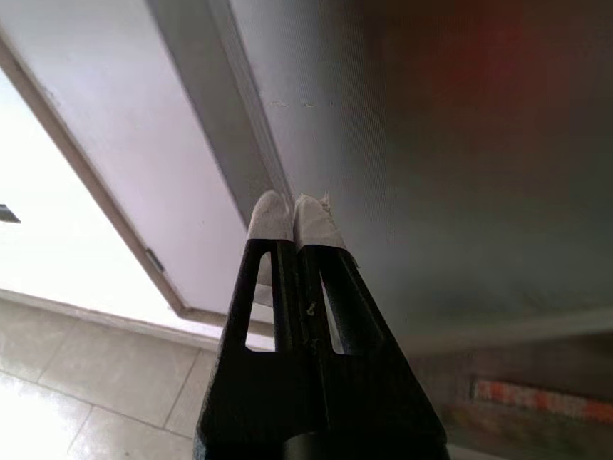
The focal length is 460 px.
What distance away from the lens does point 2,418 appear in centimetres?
158.0

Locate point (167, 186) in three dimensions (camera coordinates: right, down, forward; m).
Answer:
(-0.314, -0.098, 1.016)

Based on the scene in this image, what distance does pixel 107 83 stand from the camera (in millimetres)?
828

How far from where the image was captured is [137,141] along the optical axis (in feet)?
3.05

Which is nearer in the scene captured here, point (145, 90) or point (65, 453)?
point (145, 90)

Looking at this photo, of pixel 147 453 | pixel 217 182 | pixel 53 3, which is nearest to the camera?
pixel 53 3

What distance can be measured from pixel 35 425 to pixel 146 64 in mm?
1411

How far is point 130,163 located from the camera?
993 mm

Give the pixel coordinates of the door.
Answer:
(470,149)

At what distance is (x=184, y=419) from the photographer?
143.4cm

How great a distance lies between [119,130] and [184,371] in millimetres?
937

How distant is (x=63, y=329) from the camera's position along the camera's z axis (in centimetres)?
178.8

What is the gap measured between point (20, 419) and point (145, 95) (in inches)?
55.06

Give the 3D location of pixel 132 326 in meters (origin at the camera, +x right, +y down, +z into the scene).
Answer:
(-0.648, 0.358, 1.666)

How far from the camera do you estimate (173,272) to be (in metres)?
1.33

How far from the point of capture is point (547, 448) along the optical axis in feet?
3.07

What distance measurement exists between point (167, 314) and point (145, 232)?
416 mm

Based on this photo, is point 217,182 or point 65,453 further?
point 65,453
